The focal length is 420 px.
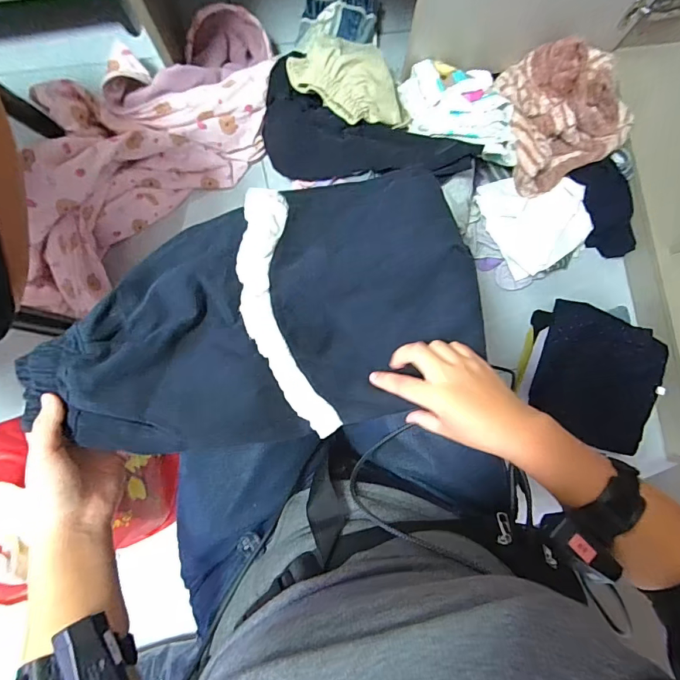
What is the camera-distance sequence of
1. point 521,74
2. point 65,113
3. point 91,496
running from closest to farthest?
point 91,496 → point 65,113 → point 521,74

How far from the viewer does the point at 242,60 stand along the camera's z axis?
3.130ft

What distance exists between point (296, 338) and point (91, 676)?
297mm

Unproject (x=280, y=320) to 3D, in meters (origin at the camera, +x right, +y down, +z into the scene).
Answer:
(-0.054, -0.017, 0.403)

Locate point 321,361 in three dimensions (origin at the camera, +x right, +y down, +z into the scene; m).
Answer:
(-0.017, 0.024, 0.420)

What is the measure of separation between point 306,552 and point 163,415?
18.1 cm

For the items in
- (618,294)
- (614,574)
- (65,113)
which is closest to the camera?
(614,574)

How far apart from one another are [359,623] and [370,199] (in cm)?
37.3

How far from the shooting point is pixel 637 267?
2.998 ft

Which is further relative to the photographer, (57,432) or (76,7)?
(76,7)

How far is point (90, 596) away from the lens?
0.358 meters

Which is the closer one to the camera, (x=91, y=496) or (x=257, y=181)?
(x=91, y=496)

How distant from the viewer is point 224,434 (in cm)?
41.1

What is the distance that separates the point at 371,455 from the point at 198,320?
0.774 ft

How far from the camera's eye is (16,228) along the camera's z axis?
49.6cm

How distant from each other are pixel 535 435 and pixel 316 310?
233mm

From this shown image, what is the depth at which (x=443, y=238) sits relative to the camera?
41.1cm

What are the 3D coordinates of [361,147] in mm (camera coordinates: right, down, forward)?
(44, -346, 786)

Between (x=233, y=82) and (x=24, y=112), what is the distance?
0.356m

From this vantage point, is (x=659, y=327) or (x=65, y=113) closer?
(x=65, y=113)

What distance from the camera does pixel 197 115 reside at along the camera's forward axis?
2.815 ft

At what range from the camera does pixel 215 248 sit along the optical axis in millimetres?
413

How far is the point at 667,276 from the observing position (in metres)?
0.859
